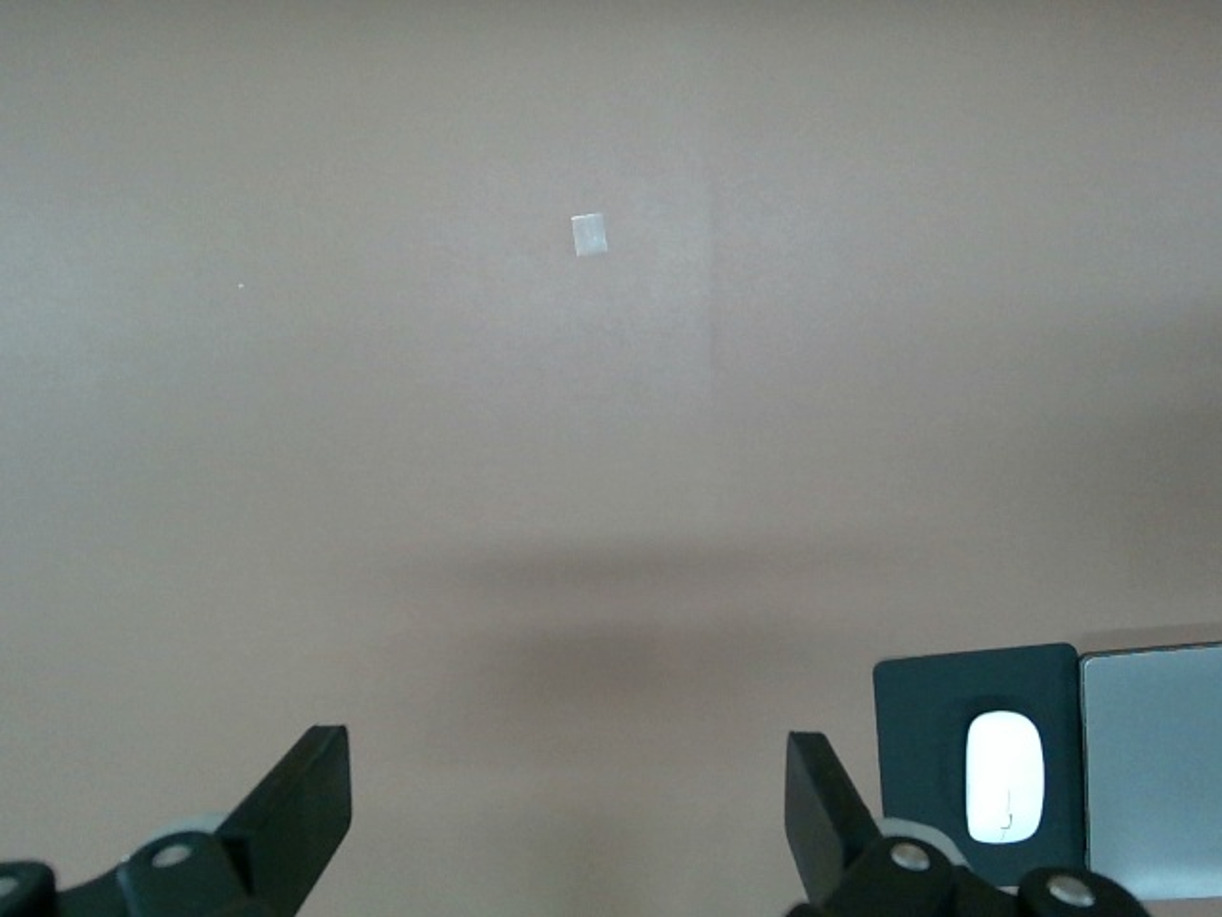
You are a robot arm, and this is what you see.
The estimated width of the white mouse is 5.9 centimetres.
